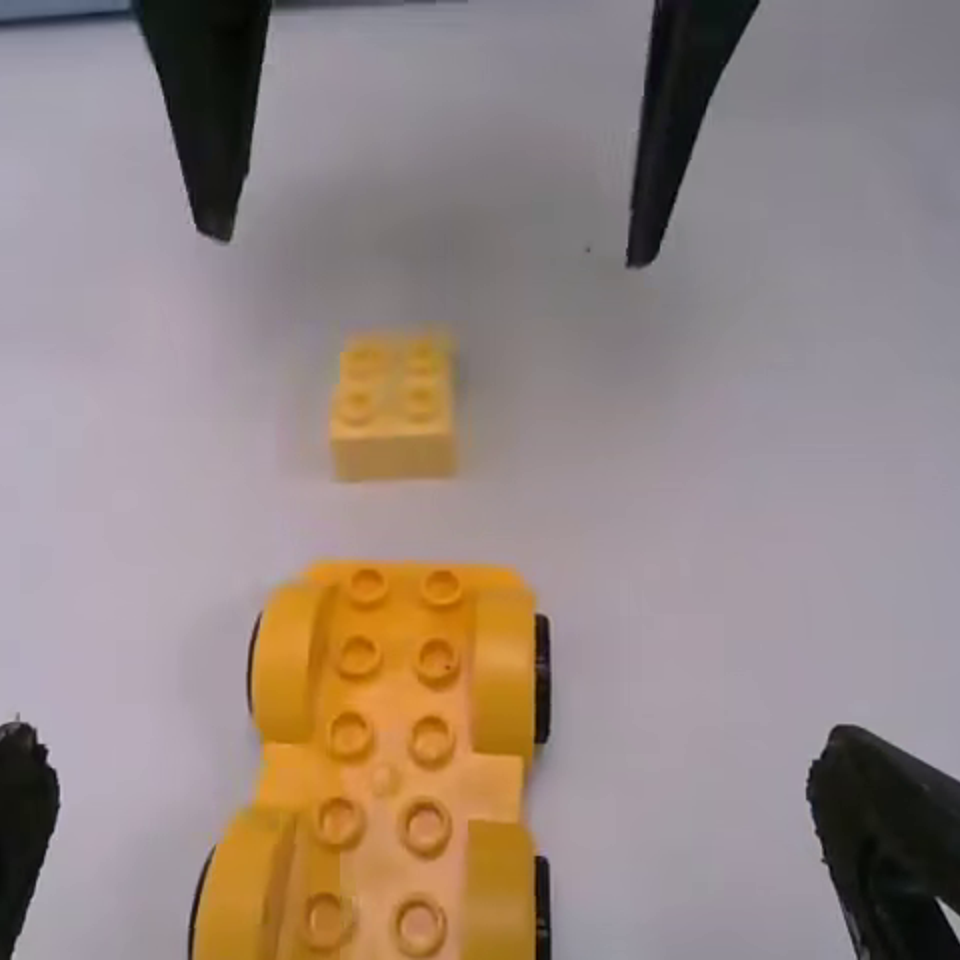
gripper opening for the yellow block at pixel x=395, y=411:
32 mm.
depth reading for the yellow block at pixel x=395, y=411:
202 mm.
